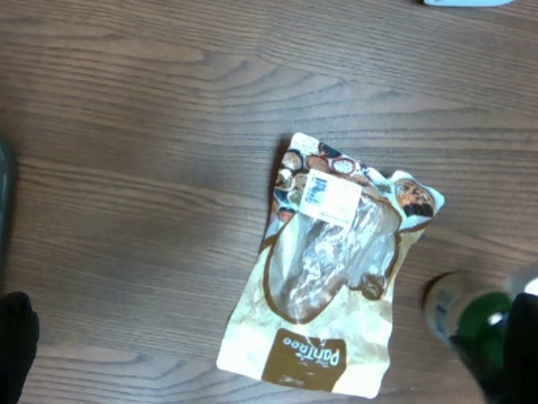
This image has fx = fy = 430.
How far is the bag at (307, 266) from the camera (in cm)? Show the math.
Actual size ≈ 12.8 cm
Edges: (261, 251), (391, 294)
Apparent size = √((391 - 261)² + (294 - 251)²) = 137 px
Distance = focal length · actual size / apparent size = 430 · 12.8 / 137 = 40.2 cm
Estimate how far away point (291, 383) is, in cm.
39.4
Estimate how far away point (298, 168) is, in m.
0.37
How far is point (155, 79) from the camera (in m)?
0.38
